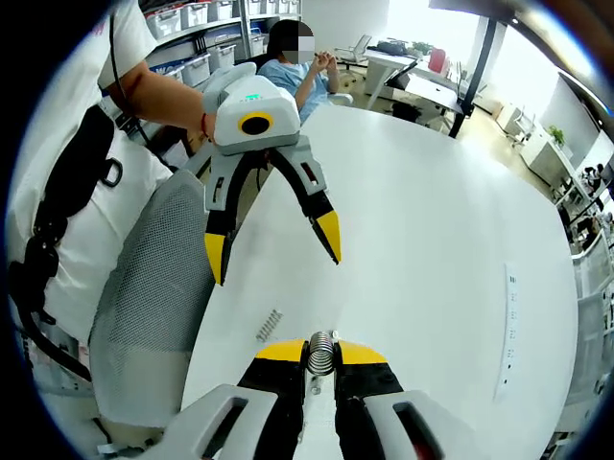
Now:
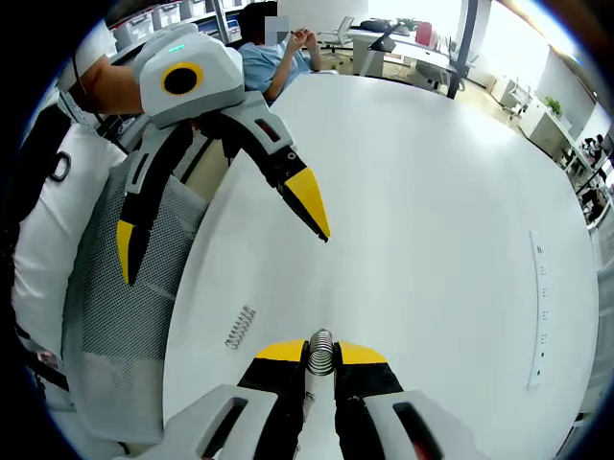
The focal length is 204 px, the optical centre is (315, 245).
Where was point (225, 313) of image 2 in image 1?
[257, 313]
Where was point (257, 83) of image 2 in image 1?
hidden
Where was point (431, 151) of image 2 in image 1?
[429, 191]
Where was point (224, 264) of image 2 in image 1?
[258, 273]
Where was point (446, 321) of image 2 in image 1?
[428, 329]
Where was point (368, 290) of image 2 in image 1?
[370, 301]
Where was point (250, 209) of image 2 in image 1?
[280, 230]
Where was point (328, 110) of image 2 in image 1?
[346, 146]
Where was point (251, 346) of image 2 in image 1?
[278, 339]
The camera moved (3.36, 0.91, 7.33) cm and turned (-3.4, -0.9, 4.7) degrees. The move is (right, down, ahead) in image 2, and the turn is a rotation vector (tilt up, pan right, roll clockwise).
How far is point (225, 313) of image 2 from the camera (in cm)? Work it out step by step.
Match in image 1: (257, 313)
Lens distortion: too large to triangulate
Depth ≈ 21.8 cm
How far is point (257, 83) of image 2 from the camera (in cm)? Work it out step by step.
Match in image 1: hidden, so can't triangulate
Depth ≈ 58.7 cm
